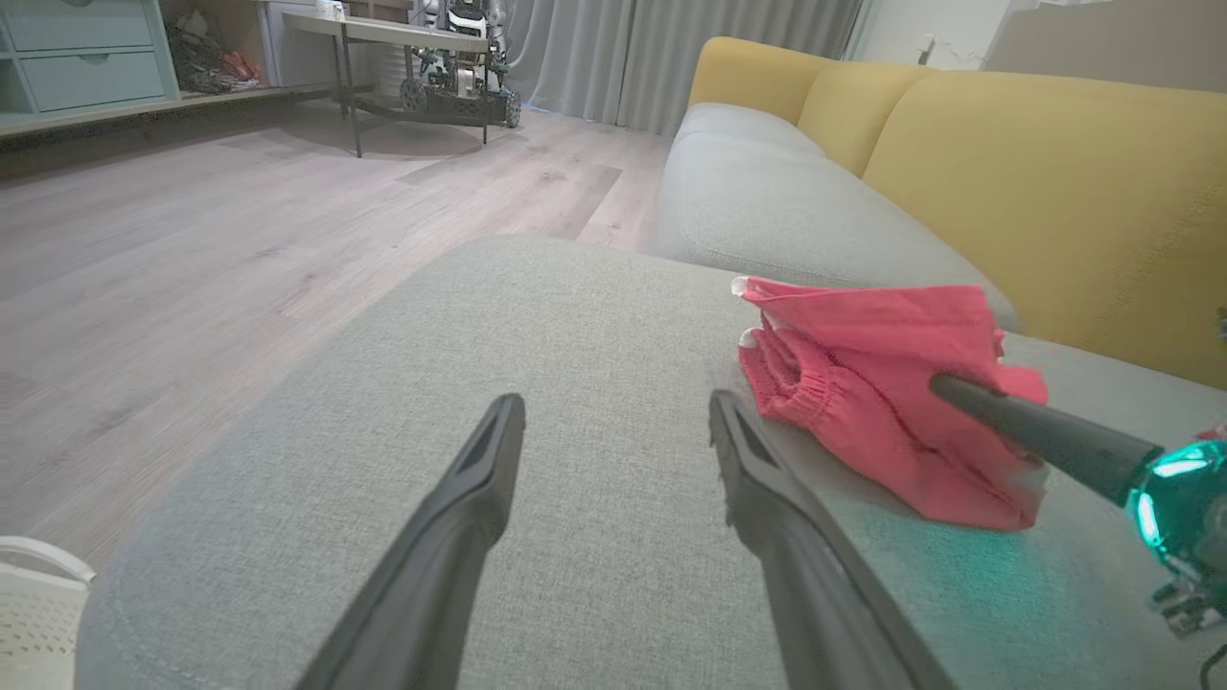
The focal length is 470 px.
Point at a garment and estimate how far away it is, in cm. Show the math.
Location: (845, 353)
Edge pixels: (885, 484), (892, 288)
Span in pixels = √((892 - 885)² + (484 - 288)²) = 196 px
Actual span ≈ 10.5 cm
Depth = focal length · actual span / span in pixels = 470 · 10.5 / 196 = 25.2 cm
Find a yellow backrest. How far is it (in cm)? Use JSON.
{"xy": [1058, 173], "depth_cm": 73.6}
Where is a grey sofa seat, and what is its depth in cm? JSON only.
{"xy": [577, 324], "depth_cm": 36.4}
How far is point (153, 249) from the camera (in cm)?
105.3
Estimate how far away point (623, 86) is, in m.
3.447
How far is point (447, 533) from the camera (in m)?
0.071
